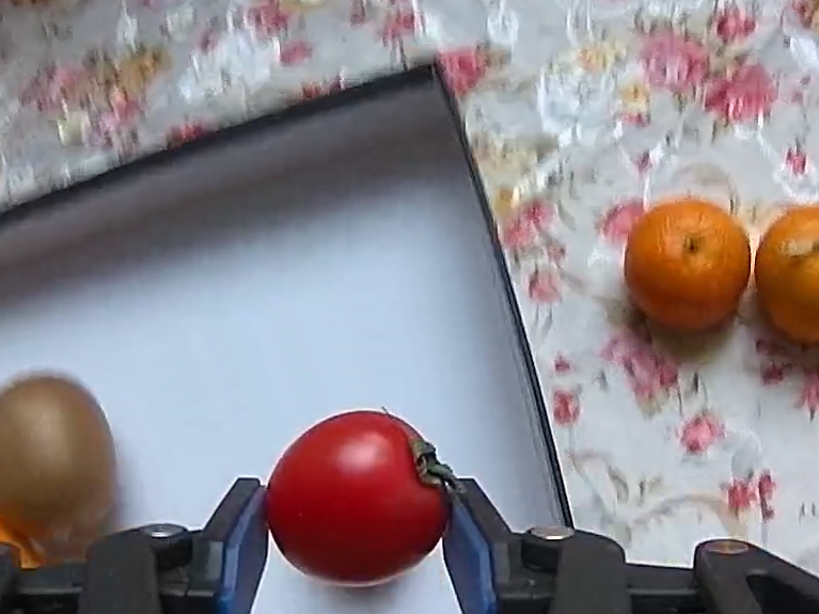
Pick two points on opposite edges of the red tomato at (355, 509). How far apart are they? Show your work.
Actual size ≈ 2.9 cm
Endpoints: (317, 422), (386, 580)
Apparent size = √((386 - 317)² + (580 - 422)²) = 172 px
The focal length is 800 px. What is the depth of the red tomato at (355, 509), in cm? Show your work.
Distance from the camera = focal length · actual size / apparent size = 800 · 2.9 / 172 = 13.5 cm
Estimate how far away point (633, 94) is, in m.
0.265
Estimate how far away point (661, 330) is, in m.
0.237
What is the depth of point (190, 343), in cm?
27.5
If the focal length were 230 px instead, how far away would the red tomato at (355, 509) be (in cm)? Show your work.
Distance from the camera = focal length · actual size / apparent size = 230 · 2.9 / 172 = 3.9 cm
